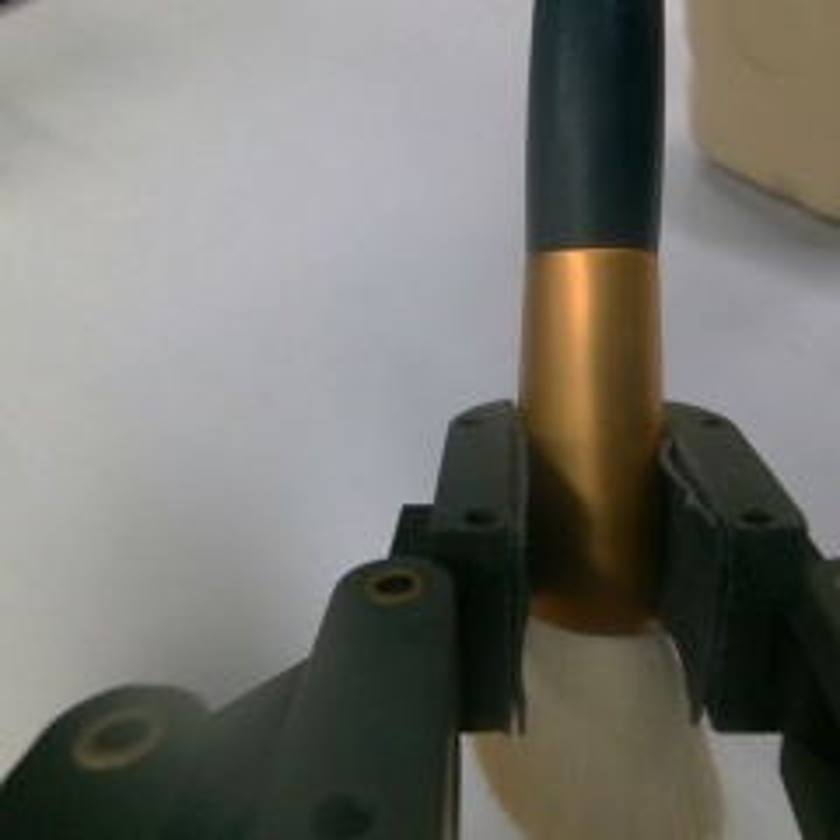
Where would the gold ferrule at [593, 418] land, top or bottom, once the image is given a quarter-turn clockwise?
Bottom
Which side of the image centre has room free of the gold ferrule at [593, 418], right or left?
Left
Right or left: which direction should I push the makeup brush at [603, 775] to close its gap with the photo's centre line?
Left
